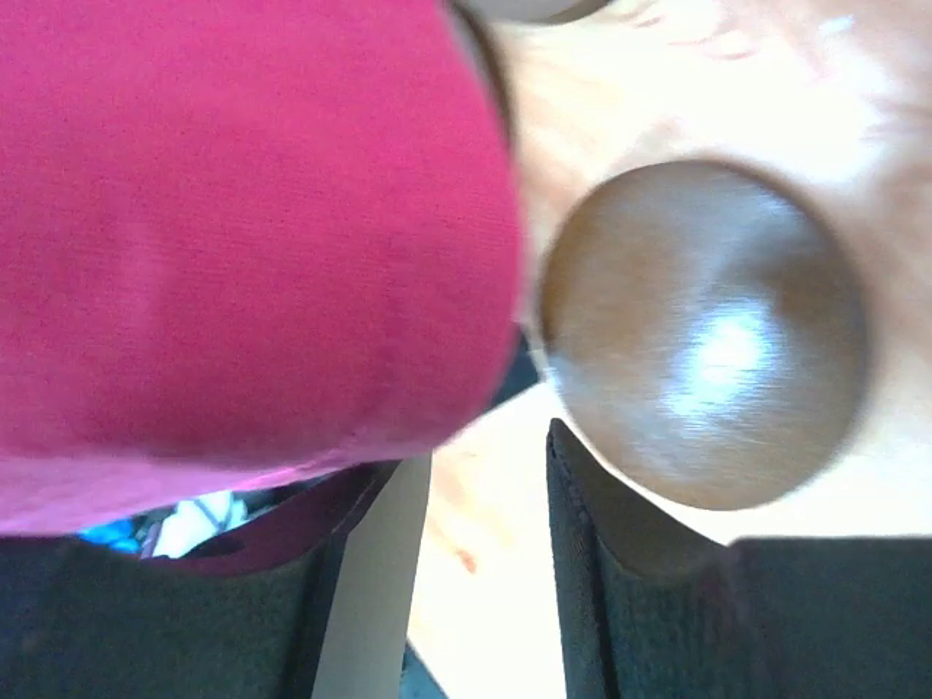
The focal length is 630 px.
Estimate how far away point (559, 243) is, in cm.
22.7
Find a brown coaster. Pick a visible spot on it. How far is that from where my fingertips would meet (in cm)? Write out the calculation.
Where the fingertips would meet: pixel (483, 428), depth: about 14.9 cm
Brown coaster: pixel (701, 299), depth: about 19.4 cm
Ahead = object depth - fingertip depth = 19.4 - 14.9 = 4.5 cm
Right of the fingertips: about 6.6 cm
Down from the fingertips: about -3.4 cm
Distance = sqrt(ahead^2 + right^2 + down^2) = sqrt(4.5^2 + 6.6^2 + (-3.4)^2) = 8.7 cm
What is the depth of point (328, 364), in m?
0.082
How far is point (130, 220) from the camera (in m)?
0.064
